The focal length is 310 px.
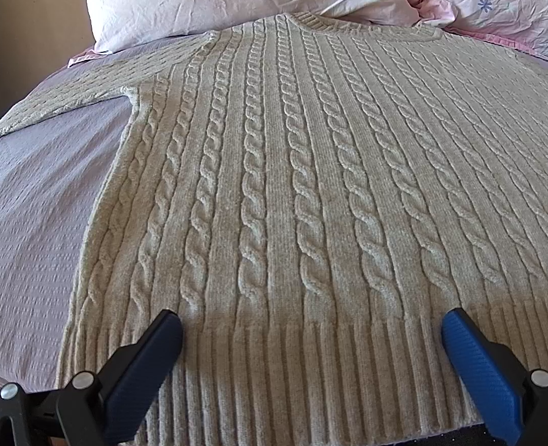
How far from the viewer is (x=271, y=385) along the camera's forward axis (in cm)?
9.9

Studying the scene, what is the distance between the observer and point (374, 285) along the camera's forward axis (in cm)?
12.0

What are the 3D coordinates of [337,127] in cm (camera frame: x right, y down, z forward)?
(4.0, -6.2, 19.2)

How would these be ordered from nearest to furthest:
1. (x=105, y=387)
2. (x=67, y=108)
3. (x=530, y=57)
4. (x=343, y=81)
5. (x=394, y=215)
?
(x=105, y=387) < (x=394, y=215) < (x=343, y=81) < (x=67, y=108) < (x=530, y=57)

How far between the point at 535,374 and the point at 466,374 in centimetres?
2.7

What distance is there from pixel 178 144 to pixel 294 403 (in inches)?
6.62

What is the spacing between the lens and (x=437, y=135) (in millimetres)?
182

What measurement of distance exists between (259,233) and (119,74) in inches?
12.37

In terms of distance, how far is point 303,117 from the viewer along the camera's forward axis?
0.669 feet

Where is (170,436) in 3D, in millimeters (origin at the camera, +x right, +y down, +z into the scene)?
(-40, 76, 89)

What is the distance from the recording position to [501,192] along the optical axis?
14.4 cm

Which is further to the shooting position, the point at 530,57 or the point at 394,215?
the point at 530,57

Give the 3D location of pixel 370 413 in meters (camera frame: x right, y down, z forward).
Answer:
(0.031, 0.065, 0.088)

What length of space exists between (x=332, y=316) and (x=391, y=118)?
150mm

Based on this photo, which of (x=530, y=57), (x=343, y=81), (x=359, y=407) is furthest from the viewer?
(x=530, y=57)

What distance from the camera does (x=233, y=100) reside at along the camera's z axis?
22.9cm

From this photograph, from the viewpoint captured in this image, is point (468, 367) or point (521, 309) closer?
point (468, 367)

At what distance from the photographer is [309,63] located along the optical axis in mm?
269

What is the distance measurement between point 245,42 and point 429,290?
0.34m

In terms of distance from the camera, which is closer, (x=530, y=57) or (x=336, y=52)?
(x=336, y=52)

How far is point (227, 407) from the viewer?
95 millimetres

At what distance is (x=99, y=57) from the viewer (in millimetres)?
421

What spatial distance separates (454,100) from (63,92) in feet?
1.50
